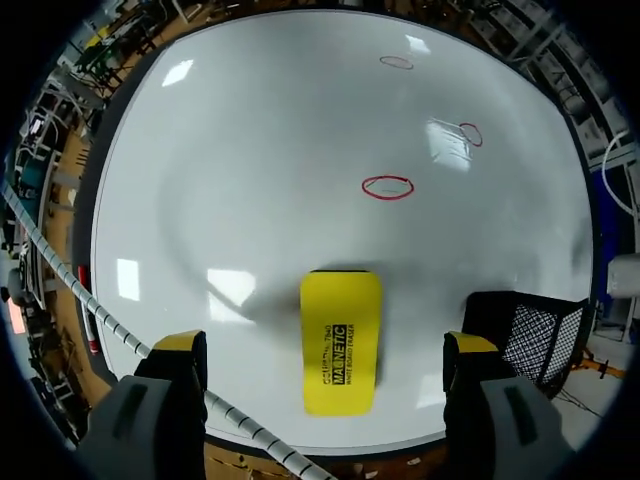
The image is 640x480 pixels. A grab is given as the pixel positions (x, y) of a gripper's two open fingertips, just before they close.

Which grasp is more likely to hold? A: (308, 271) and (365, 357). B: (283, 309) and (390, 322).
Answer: B

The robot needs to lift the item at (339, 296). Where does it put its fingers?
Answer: [[290, 343], [385, 341]]

